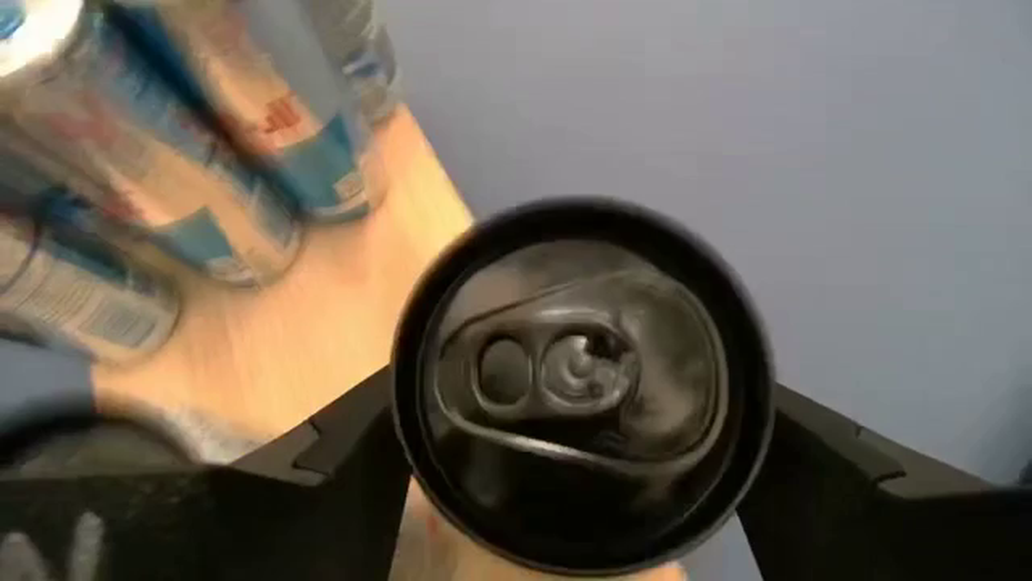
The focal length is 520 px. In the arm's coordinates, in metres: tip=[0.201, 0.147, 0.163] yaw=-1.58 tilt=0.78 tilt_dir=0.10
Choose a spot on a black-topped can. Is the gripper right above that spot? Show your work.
Black-topped can: pixel (582, 380)
Going straight down, the gripper lands at: (573, 378)
Gap right in the picture: about 0.001 m
Gap up in the picture: about -0.009 m
Picture right, in the arm's axes = (cos(yaw), sin(yaw)) = (cos(-1.58), sin(-1.58)) = (-0.009, -1.000)
Picture up, in the arm's axes = (-sin(yaw), cos(yaw)) = (1.000, -0.009)
Move = gap right * picture right + gap up * picture up = 0.001 * (-0.009, -1.000) + (-0.009) * (1.000, -0.009) = (-0.009, -0.001) m
Goal = tip + move = (0.201, 0.147) + (-0.009, -0.001) = (0.192, 0.146) m
Length of the move = sqrt((-0.009)^2 + (-0.001)^2) = 0.009 m
Lined up (within 0.02 m)? 0.009 < 0.02, so yes
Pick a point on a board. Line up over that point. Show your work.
Board: pixel (323, 307)
Going straight down, the gripper lands at: (573, 378)
Gap right in the picture: about -0.118 m
Gap up in the picture: about 0.064 m
Picture right, in the arm's axes = (cos(yaw), sin(yaw)) = (cos(-1.58), sin(-1.58)) = (-0.009, -1.000)
Picture up, in the arm's axes = (-sin(yaw), cos(yaw)) = (1.000, -0.009)
Move = gap right * picture right + gap up * picture up = -0.118 * (-0.009, -1.000) + 0.064 * (1.000, -0.009) = (0.065, 0.117) m
Goal = tip + move = (0.201, 0.147) + (0.065, 0.117) = (0.266, 0.264) m
Length of the move = sqrt(0.065^2 + 0.117^2) = 0.134 m
Lined up to begin with (within 0.02 m)? 0.134 >= 0.02, so no
